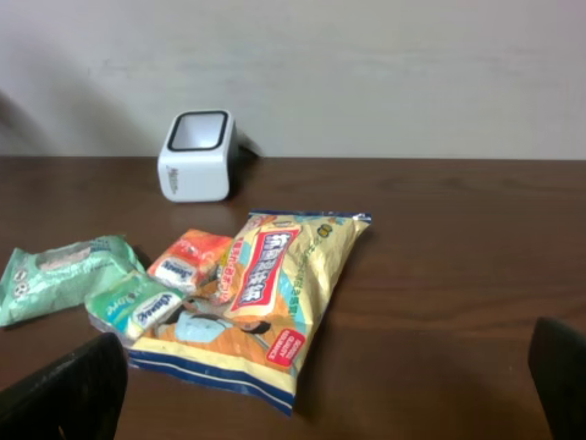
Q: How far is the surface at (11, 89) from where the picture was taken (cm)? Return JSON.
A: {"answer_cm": 65.6}
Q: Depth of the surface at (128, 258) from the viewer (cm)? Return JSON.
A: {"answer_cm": 36.8}
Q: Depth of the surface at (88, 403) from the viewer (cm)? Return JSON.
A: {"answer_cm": 8.2}
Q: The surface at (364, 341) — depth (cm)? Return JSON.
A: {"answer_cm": 30.8}
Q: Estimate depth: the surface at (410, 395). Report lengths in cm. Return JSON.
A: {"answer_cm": 26.4}
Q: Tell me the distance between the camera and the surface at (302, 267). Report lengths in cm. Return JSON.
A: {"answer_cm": 32.1}
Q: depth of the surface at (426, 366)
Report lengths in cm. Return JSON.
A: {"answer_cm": 28.2}
